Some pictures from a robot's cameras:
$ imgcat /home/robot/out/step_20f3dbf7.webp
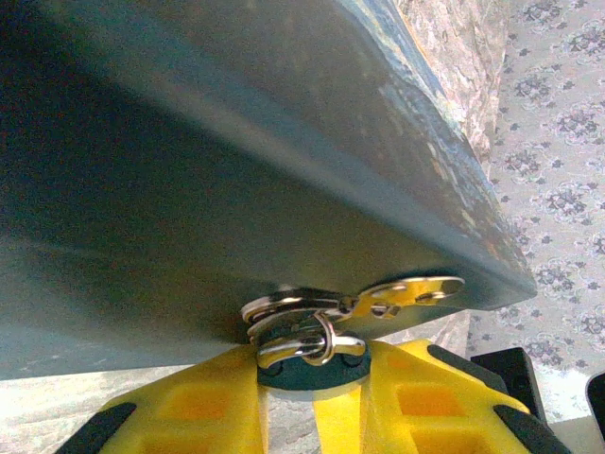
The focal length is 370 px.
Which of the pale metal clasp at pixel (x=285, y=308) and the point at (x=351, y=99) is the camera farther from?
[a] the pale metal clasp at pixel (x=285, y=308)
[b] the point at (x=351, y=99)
a
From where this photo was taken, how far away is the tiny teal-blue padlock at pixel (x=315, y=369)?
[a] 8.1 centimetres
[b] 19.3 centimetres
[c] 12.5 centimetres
a
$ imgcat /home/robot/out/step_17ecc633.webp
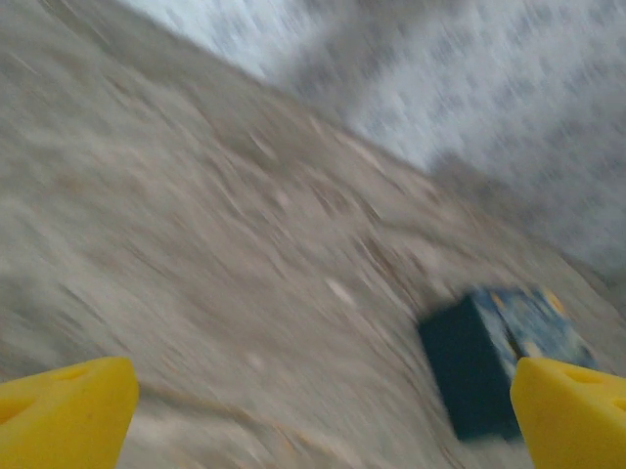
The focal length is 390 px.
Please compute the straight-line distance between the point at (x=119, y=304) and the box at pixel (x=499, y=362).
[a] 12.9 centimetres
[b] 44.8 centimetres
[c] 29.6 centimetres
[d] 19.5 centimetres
c
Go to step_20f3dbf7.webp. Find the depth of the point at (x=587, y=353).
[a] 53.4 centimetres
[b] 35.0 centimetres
a
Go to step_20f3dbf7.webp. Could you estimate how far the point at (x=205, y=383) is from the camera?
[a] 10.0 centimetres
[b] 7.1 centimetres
b
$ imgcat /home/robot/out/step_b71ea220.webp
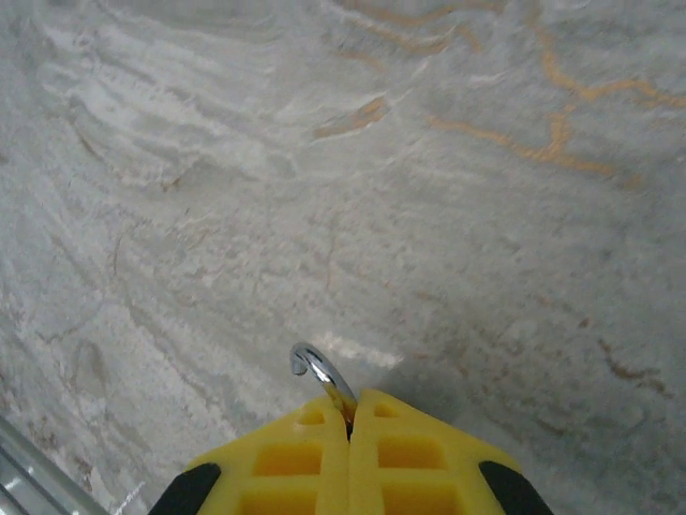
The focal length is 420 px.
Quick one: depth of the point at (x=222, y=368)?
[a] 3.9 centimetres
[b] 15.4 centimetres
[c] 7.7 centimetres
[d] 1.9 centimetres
b
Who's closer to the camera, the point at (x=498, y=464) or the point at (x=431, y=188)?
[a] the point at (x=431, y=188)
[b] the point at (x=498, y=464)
b
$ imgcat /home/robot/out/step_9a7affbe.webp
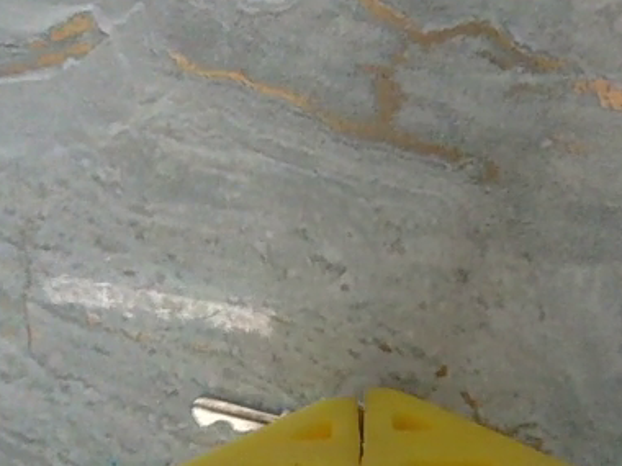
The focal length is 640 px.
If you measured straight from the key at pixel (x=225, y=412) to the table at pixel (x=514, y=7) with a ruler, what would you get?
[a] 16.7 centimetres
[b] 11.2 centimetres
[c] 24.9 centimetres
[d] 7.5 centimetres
d
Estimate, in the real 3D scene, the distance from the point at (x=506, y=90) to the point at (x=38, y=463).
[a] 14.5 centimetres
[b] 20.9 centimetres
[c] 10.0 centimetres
c
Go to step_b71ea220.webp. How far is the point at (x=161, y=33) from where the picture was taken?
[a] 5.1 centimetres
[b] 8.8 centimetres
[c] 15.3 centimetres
c
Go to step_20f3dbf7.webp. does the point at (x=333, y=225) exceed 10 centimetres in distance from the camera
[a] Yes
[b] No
b
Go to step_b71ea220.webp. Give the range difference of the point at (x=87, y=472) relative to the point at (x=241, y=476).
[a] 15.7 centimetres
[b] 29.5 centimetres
a
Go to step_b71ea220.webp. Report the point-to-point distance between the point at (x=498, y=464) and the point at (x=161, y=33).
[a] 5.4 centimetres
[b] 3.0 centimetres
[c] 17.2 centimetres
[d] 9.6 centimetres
c
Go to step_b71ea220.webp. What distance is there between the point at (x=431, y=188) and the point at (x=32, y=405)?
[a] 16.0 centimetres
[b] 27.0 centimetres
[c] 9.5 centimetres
b
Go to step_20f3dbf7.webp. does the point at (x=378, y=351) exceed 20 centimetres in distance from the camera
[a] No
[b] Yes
a
